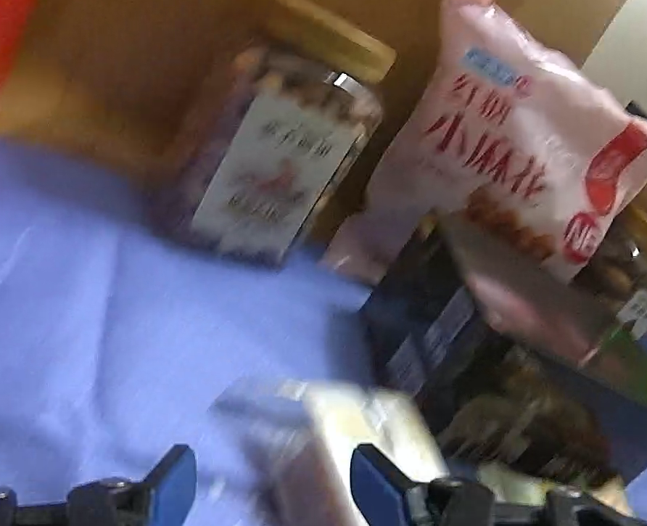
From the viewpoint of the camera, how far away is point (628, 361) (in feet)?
1.029

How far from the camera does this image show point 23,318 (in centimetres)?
19.1

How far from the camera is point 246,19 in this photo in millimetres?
283

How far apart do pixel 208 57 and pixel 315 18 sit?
10.1 centimetres

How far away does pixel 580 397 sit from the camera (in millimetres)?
257

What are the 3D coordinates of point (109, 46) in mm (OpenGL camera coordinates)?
(-138, 148, -320)

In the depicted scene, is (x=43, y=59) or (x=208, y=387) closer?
(x=208, y=387)

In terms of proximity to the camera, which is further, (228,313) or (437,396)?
(228,313)

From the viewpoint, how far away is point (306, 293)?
0.345 meters

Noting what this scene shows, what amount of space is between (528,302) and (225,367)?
0.542 feet

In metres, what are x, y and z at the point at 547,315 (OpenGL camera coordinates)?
(0.126, -0.027, -0.283)

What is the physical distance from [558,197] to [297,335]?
23.0 centimetres

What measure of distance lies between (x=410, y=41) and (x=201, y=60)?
149mm

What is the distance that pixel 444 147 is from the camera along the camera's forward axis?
0.365m

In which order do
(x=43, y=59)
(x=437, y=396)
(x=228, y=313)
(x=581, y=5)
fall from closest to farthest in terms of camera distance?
(x=437, y=396)
(x=228, y=313)
(x=43, y=59)
(x=581, y=5)

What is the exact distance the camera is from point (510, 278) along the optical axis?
0.979 feet

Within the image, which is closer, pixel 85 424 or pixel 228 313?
pixel 85 424

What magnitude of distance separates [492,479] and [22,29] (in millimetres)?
375

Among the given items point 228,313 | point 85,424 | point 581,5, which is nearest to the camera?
point 85,424

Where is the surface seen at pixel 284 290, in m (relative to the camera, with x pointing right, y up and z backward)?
(-0.024, -0.017, -0.333)

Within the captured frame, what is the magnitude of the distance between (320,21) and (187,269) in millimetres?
155

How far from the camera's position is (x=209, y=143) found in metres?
0.287

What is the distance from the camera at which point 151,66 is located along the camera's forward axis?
33.5 centimetres
